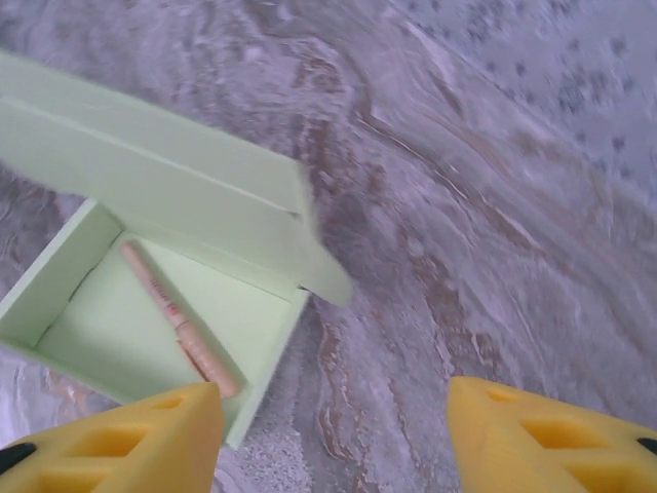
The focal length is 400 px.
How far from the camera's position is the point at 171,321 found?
26.8 centimetres

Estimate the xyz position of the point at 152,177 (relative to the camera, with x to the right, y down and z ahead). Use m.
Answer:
(-0.084, -0.033, 0.190)

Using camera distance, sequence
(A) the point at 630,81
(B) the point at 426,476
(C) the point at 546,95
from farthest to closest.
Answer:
(C) the point at 546,95 > (A) the point at 630,81 > (B) the point at 426,476

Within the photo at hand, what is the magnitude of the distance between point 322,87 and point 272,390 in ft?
0.903

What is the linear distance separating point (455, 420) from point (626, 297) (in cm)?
31.4

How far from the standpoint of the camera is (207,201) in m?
0.190

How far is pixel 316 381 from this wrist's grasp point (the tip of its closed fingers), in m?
0.188

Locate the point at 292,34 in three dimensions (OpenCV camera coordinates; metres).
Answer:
(-0.039, -0.217, 0.408)

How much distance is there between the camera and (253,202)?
0.169 metres

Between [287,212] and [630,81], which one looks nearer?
[287,212]

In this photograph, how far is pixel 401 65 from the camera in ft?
1.327

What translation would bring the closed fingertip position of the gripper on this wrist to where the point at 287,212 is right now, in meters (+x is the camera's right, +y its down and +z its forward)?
(-0.018, -0.050, 0.070)

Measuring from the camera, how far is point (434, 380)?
0.280 meters

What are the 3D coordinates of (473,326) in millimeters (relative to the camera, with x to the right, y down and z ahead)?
(107, 59, 299)

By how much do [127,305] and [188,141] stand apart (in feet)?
0.592

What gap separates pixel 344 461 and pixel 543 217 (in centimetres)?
25.6

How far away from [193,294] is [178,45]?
25.5cm

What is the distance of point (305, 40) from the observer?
40.6 centimetres

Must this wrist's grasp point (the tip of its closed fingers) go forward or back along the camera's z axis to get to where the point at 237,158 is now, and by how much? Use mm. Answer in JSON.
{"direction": "forward", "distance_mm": 48}

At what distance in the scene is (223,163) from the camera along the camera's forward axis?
0.150m

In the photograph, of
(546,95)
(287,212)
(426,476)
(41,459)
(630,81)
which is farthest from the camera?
(546,95)

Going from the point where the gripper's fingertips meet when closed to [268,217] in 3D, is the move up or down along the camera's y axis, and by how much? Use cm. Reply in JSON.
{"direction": "up", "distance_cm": 4.9}

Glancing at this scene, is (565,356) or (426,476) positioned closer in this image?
(426,476)

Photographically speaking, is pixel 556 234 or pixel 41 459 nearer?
pixel 41 459

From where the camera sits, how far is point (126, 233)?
30.3 cm

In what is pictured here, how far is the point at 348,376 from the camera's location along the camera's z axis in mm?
276

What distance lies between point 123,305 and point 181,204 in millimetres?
116
